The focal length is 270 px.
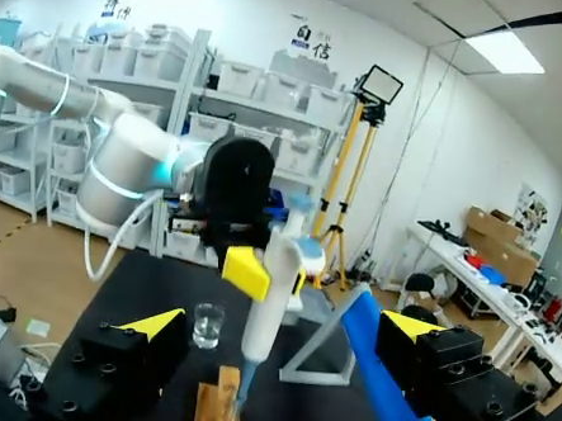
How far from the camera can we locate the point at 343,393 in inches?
18.96

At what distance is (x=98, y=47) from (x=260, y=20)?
141.1 cm

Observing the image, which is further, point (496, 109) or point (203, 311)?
point (496, 109)

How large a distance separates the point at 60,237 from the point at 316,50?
283.1 cm

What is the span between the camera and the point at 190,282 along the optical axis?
2.408 feet

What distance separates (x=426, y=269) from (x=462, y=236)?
69.1 centimetres

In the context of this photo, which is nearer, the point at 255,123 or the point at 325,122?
the point at 325,122

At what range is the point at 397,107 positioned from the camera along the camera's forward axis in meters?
2.331

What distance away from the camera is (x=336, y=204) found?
2.523 metres

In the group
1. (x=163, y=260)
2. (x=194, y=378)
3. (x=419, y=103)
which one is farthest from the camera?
(x=419, y=103)

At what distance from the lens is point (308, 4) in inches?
76.50

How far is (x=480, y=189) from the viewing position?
2745mm

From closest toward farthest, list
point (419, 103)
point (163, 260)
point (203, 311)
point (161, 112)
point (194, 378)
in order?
point (194, 378), point (203, 311), point (163, 260), point (161, 112), point (419, 103)

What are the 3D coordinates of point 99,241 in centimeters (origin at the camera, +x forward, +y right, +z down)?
(194.0, -158.5, 25.6)

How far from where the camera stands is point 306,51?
210.1 cm

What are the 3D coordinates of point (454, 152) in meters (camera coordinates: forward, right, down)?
(2.563, 1.991, -0.682)

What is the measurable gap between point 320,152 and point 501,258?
7.897 feet

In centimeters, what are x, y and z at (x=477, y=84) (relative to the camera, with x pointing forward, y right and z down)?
(230.6, 234.7, -154.8)

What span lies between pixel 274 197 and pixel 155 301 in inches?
68.00

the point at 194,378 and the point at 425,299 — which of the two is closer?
the point at 194,378

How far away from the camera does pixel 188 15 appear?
1.865 meters

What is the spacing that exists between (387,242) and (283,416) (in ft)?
8.779

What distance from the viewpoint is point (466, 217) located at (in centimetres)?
284.2
